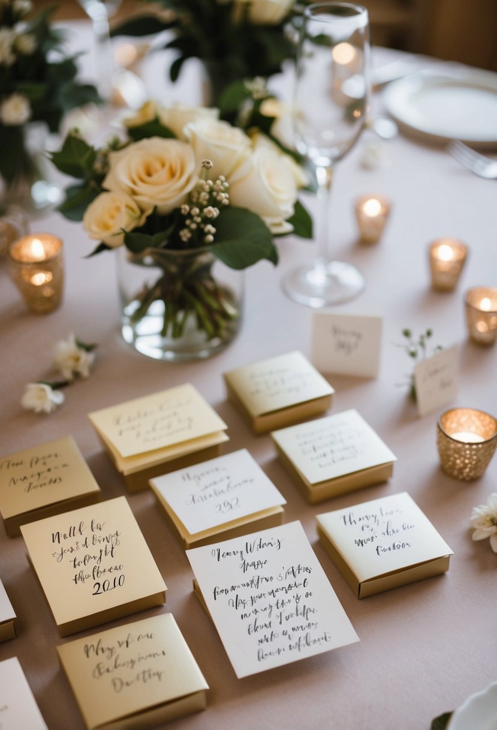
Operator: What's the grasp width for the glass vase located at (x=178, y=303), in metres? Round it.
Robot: Something like 0.10 m.
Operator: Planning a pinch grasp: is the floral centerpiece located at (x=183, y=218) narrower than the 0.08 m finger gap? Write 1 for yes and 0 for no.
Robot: 0
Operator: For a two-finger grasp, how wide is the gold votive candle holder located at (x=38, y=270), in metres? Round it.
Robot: I'd say 0.05 m.
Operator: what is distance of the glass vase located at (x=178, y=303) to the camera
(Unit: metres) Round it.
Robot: 0.89 m.
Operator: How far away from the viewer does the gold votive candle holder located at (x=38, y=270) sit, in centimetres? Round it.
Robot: It's 92 cm away.
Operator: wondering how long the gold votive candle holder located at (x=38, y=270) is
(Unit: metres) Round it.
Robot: 0.07 m or so.
